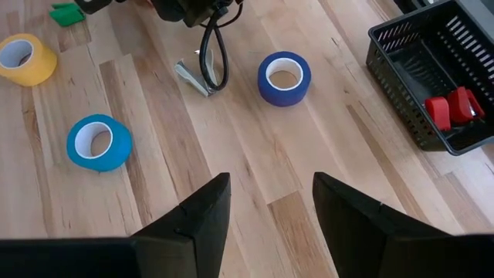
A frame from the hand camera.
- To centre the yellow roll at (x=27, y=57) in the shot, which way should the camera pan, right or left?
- left
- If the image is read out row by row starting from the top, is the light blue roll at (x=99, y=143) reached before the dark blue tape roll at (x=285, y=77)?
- no
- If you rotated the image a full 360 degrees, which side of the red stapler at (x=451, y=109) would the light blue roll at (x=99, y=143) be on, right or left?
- left
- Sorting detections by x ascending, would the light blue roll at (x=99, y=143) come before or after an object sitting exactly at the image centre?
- before
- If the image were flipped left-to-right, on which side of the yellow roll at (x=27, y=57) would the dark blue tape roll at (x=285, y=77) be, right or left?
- left
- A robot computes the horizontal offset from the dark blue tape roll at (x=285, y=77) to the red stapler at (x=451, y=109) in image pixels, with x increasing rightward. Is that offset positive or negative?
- positive
